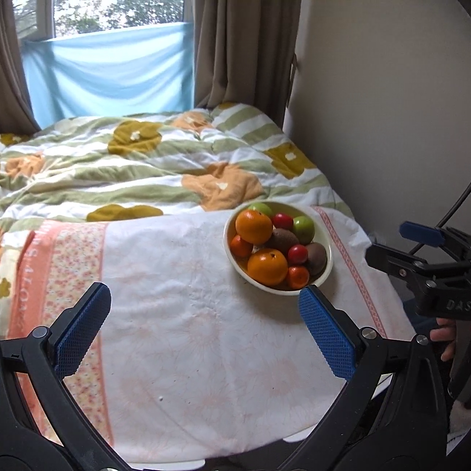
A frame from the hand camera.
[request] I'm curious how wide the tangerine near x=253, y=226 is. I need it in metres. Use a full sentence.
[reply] The breadth of the tangerine near x=253, y=226 is about 0.058m.
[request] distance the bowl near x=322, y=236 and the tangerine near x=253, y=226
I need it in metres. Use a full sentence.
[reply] A string stretched from the bowl near x=322, y=236 to the tangerine near x=253, y=226 would measure 0.160m.
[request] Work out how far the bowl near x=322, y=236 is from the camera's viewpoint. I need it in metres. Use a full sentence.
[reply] The z-distance from the camera to the bowl near x=322, y=236 is 0.376m.
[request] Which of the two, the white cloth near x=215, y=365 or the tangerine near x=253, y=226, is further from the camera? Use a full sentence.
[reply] Of the white cloth near x=215, y=365 and the tangerine near x=253, y=226, the more remote from the camera is the tangerine.
